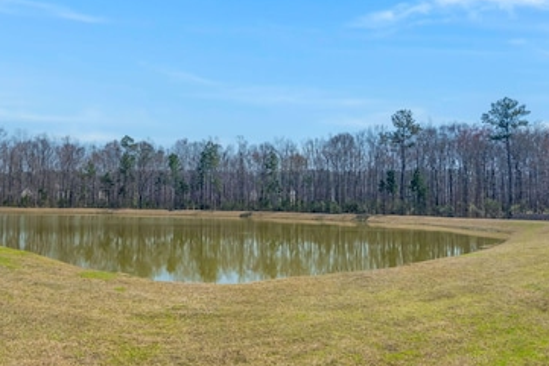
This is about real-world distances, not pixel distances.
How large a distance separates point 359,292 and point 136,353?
18.1ft

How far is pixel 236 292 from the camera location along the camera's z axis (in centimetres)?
1071

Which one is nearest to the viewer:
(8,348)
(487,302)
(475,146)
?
(8,348)

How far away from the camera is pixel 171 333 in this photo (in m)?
7.21

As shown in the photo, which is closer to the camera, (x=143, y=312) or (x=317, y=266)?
(x=143, y=312)

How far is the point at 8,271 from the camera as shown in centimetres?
1199

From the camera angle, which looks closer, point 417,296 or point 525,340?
point 525,340

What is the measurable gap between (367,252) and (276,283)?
51.5 ft

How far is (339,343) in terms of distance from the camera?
691cm

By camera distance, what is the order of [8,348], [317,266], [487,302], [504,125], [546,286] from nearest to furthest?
[8,348] → [487,302] → [546,286] → [317,266] → [504,125]

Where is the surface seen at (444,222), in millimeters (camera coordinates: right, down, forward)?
(15302, 3594, 49879)

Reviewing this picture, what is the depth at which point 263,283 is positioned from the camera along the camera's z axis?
39.5ft

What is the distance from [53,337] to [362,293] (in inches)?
236

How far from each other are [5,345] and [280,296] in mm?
5217

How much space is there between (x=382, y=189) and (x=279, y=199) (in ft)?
49.4

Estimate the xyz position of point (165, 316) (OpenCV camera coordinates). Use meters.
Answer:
(-1.78, 2.16, 8.18)

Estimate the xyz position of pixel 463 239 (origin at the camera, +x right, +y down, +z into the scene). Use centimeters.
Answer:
(1239, 374, 3665)

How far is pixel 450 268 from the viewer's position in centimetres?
1462

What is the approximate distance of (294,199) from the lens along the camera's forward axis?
8117 cm

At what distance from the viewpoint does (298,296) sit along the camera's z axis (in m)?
10.1

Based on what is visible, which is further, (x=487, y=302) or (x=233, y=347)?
(x=487, y=302)

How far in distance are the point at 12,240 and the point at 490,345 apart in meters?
25.8

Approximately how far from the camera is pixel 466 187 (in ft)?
249
